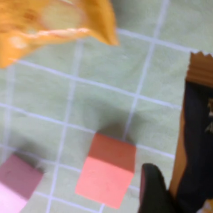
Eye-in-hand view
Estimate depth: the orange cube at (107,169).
18.1 cm.

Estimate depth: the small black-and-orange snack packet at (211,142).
8.5 cm.

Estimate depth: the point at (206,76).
9.6 cm.

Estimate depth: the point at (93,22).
16.3 cm.

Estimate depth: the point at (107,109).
20.3 cm.

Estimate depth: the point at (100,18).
16.4 cm.

